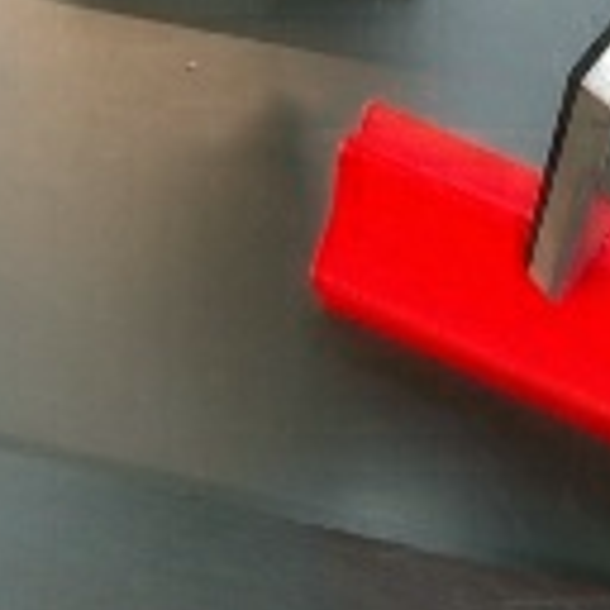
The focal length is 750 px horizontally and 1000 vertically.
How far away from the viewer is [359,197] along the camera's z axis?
0.15 m

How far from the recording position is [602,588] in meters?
0.14

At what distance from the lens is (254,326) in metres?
0.17

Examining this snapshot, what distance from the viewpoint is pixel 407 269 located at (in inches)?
5.73

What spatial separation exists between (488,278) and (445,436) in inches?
1.12

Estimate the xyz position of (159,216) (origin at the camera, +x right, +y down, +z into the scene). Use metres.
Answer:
(-0.033, -0.016, 0.174)

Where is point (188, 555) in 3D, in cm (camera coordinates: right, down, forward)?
(-1.9, 3.1, 13.0)

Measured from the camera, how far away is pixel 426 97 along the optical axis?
7.21 inches

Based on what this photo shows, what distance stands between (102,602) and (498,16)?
0.469 ft

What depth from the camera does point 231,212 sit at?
17.4cm

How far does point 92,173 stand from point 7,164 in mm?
21

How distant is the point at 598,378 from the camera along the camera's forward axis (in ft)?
0.45

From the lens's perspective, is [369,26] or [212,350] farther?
[369,26]

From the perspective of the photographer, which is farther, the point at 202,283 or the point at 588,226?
the point at 202,283

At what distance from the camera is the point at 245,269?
169 mm

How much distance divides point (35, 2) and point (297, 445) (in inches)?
4.52

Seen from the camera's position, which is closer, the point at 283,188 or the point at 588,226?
the point at 588,226

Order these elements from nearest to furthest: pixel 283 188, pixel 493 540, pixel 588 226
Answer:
pixel 588 226 < pixel 493 540 < pixel 283 188

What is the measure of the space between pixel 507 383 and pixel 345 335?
37 millimetres

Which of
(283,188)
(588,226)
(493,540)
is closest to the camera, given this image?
(588,226)

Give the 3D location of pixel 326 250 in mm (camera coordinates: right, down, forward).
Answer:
(4, -8, 148)

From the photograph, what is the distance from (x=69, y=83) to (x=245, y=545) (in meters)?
0.10

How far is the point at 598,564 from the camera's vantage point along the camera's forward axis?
147 mm
